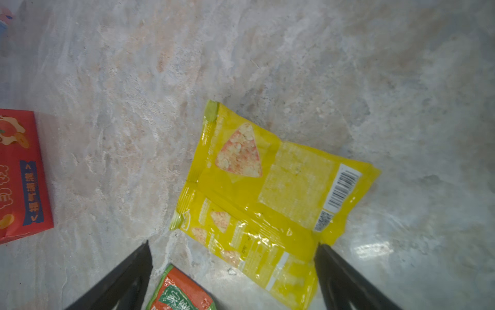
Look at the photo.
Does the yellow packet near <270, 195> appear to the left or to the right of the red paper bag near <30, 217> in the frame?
right
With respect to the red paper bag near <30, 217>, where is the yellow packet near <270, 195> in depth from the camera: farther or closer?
closer
